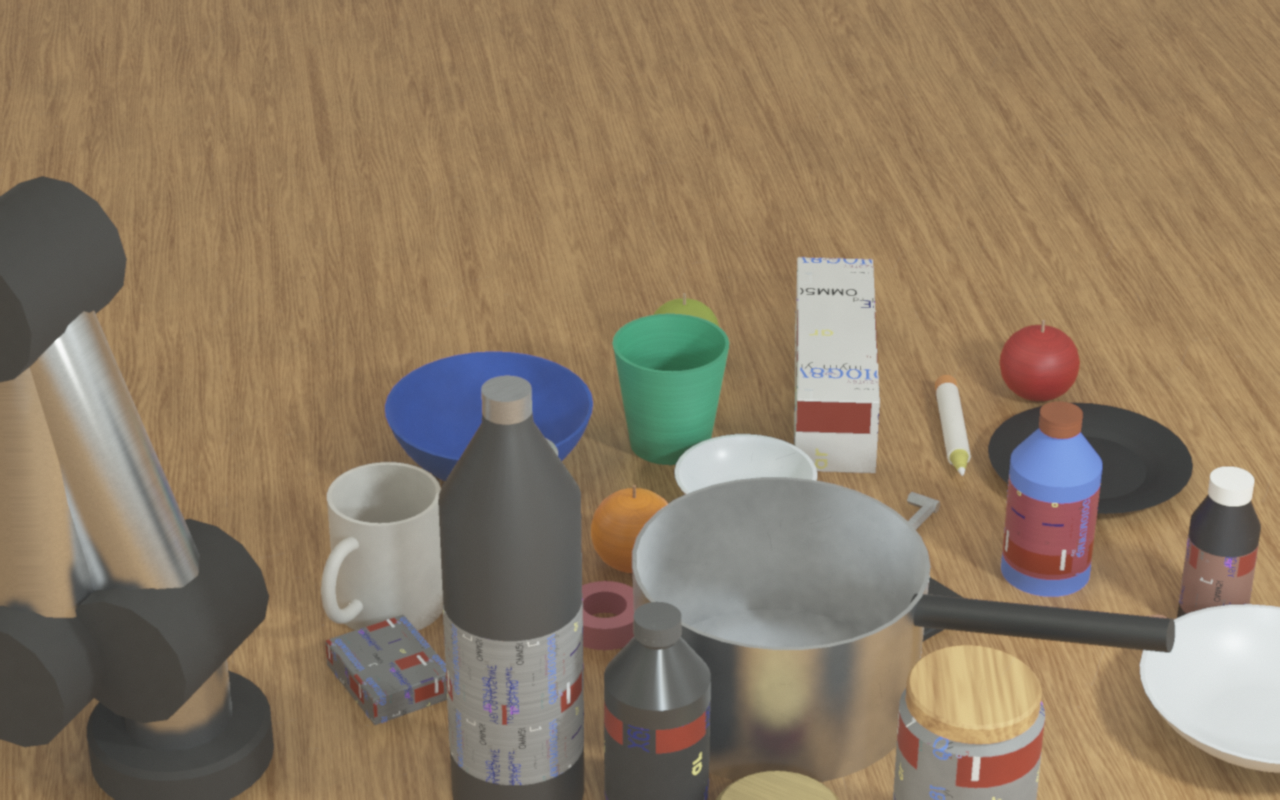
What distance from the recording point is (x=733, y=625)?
1.884m

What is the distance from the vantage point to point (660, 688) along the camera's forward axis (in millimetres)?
1635

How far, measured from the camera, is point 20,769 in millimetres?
1754

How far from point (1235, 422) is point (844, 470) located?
1.081 ft

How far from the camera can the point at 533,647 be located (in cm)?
162.5

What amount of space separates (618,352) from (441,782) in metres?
0.427

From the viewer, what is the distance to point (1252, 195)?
2.460 metres

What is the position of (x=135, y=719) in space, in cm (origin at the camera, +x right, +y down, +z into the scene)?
(-32.4, 20.5, 168.8)

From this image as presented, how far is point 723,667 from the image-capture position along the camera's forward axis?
1.697m

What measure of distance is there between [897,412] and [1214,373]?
0.276 m

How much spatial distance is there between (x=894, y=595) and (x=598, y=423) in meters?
0.375

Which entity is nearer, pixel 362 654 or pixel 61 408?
pixel 61 408

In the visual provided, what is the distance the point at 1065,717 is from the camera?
1803mm

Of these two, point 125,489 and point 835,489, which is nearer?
point 125,489

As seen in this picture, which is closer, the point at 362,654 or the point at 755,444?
the point at 362,654

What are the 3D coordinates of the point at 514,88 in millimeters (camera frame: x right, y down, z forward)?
(-127, -315, 2656)

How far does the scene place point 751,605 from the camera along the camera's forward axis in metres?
1.898
